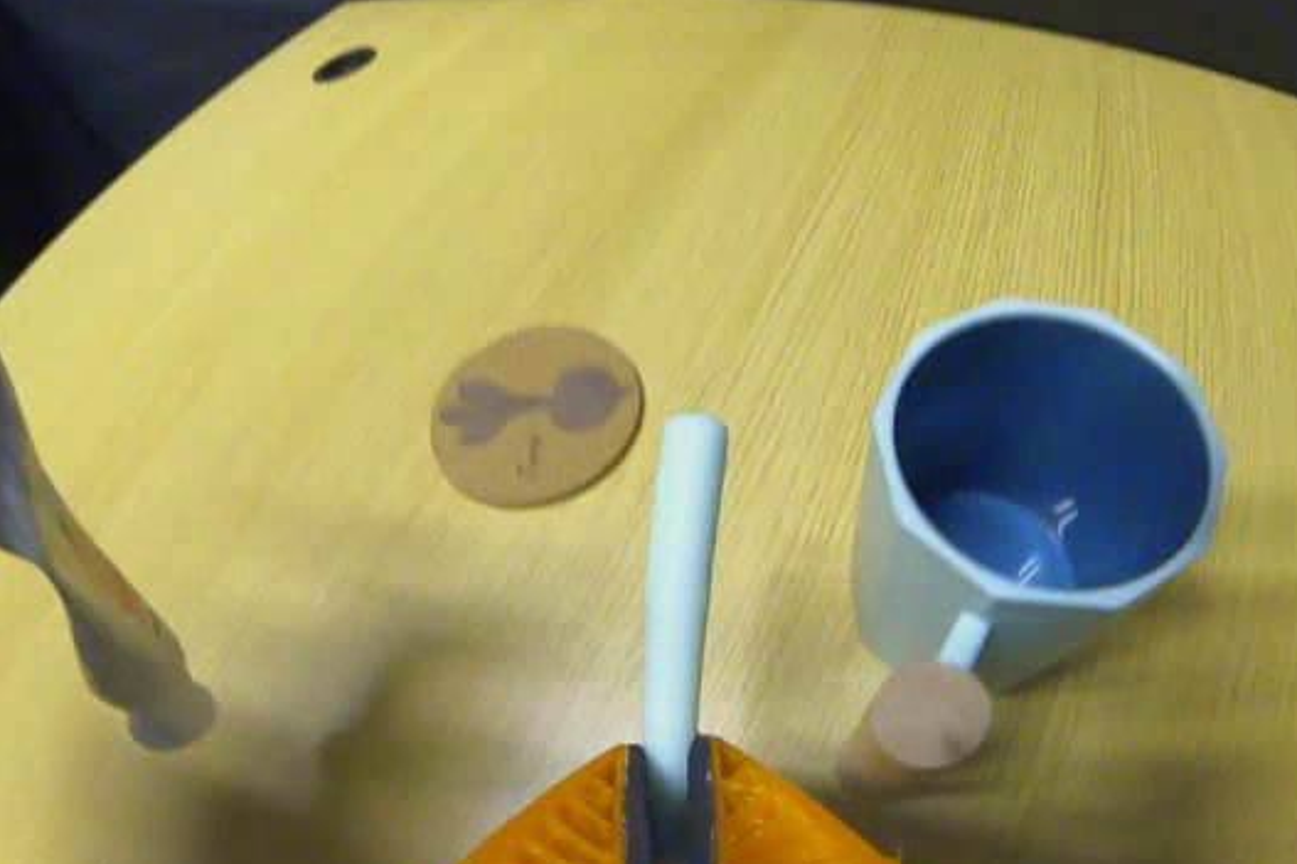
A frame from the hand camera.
A vertical line starts at the photo's centre and slides sideways. To reach a side edge without ever crossing the cup, which way should it slide, right or left?
A. right
B. left

B.

If the cup were pushed sideways toward the image's nearest edge, would it go left or right?
A. right
B. left

A.

